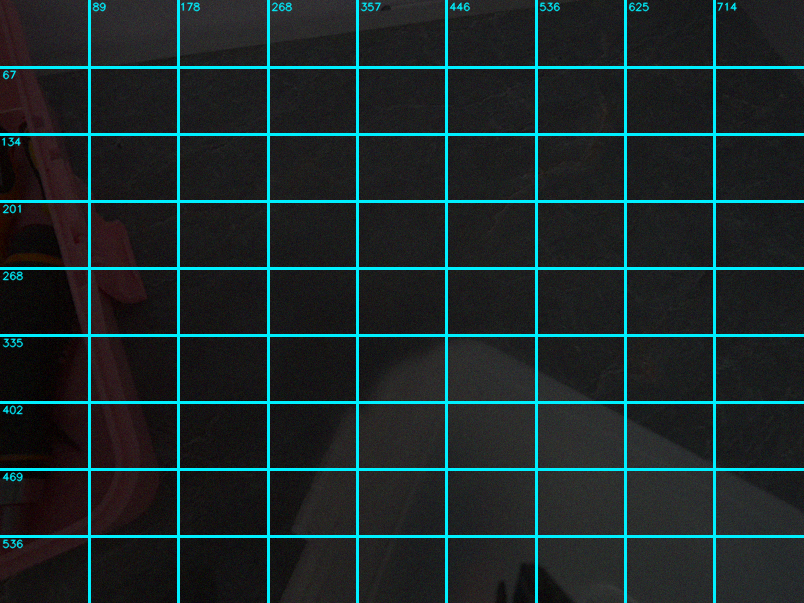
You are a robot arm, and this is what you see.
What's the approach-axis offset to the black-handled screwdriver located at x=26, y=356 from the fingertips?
About 0.129 meters
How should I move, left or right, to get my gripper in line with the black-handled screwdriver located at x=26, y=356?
Left
